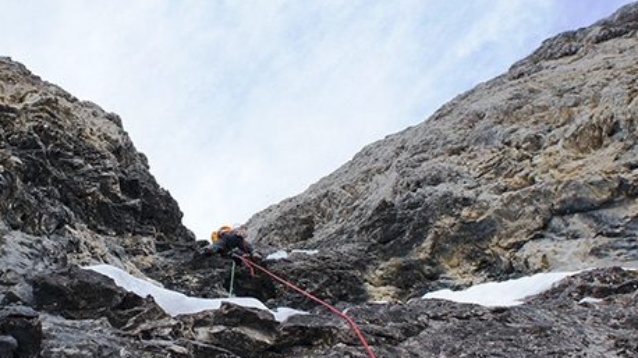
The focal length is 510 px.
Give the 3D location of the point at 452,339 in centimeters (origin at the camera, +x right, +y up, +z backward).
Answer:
(154, -192, -623)

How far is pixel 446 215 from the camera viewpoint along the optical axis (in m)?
18.0

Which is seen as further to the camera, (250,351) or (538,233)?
(538,233)

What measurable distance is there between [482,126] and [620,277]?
14.0m

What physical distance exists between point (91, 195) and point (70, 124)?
3432mm

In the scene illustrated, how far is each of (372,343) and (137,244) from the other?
1224 centimetres

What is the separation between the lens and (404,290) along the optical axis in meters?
16.2

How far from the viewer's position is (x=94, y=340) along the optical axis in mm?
4454

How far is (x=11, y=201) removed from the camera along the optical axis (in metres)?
12.3

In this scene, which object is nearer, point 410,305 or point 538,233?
point 410,305

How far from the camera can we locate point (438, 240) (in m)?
17.3

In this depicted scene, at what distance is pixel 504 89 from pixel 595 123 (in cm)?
678

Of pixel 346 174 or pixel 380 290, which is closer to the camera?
pixel 380 290

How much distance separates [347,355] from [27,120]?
1586 cm

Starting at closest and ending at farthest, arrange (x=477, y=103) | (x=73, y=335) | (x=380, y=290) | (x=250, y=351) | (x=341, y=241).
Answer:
(x=73, y=335) → (x=250, y=351) → (x=380, y=290) → (x=341, y=241) → (x=477, y=103)

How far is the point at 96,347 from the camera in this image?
4266 mm

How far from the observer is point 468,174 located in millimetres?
19454

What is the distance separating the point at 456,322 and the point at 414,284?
9.80 metres

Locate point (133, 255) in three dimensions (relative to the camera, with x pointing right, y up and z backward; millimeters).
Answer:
(-6017, -2472, -15570)

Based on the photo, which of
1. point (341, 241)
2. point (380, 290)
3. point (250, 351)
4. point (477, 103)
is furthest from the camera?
point (477, 103)

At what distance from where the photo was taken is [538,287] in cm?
946

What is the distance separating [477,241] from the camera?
55.2ft

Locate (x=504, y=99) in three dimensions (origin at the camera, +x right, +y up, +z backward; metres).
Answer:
(7.59, 3.26, -22.95)
